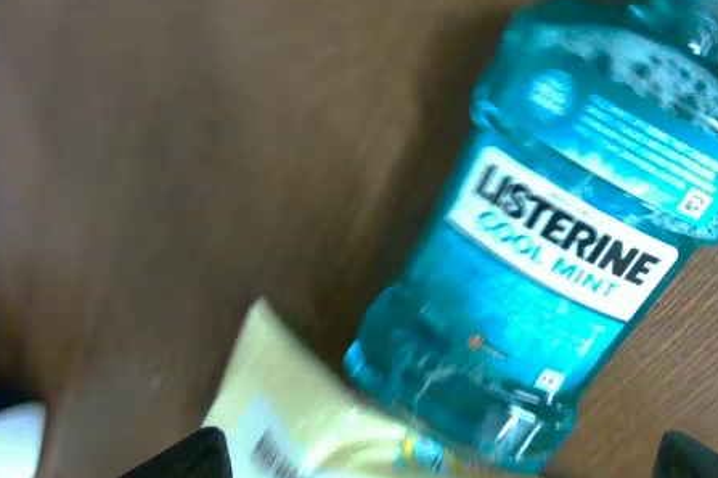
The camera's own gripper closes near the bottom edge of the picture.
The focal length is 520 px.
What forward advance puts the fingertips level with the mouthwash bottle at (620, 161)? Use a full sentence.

The gripper's remaining advance to be level with the mouthwash bottle at (620, 161) is 50 mm.

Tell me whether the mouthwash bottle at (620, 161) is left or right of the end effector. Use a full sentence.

The side of the gripper that the mouthwash bottle at (620, 161) is on is the right.

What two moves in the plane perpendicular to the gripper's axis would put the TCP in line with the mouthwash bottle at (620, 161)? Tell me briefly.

It's 43 mm to the right and 43 mm up.

